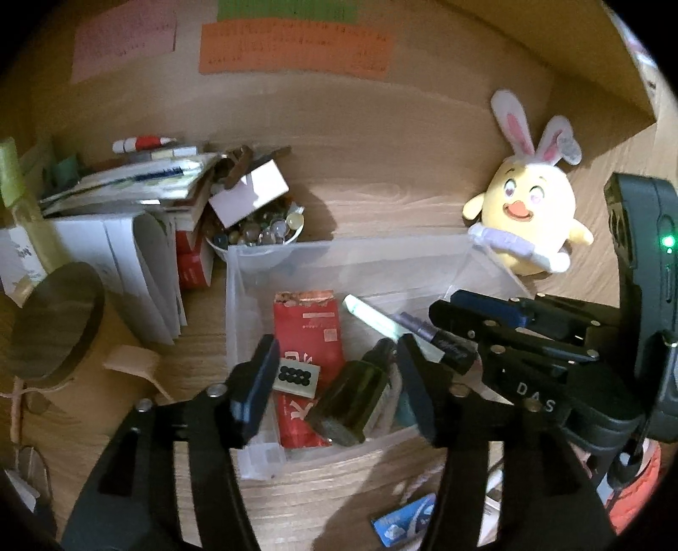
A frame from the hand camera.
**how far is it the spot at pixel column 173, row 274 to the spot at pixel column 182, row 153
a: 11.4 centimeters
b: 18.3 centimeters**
a

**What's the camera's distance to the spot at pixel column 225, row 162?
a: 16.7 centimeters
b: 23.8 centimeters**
b

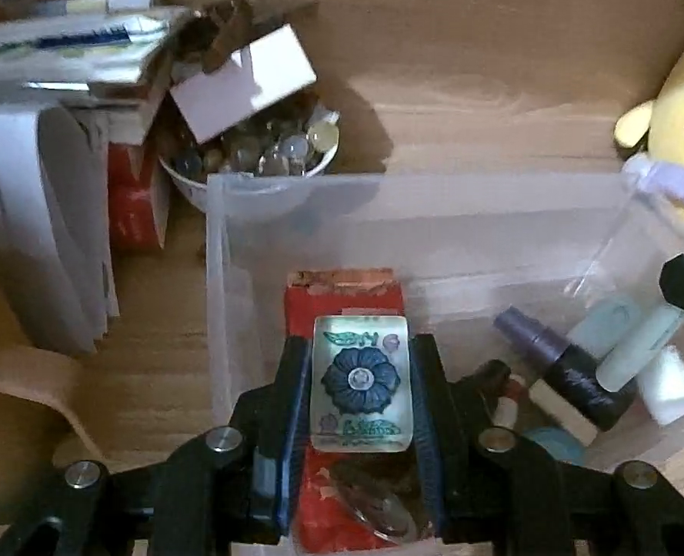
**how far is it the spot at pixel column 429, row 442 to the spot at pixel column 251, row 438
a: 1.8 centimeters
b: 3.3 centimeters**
b

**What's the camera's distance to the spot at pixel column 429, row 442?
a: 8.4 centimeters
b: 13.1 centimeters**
a

